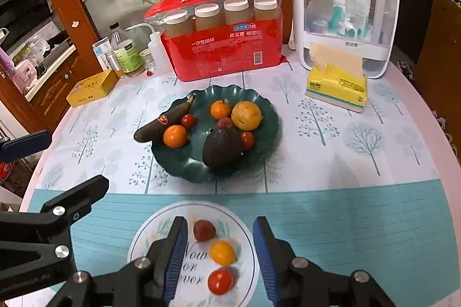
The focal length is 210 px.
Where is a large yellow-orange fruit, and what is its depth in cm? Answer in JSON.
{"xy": [246, 115], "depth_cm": 35.7}
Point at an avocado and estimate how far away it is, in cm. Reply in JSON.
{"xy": [222, 146], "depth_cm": 32.2}
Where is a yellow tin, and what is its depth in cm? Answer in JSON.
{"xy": [91, 87], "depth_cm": 56.3}
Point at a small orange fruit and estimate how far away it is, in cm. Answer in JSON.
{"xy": [222, 253], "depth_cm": 26.0}
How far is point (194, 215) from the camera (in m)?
0.325
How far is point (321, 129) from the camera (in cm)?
37.1
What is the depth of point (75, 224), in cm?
35.0
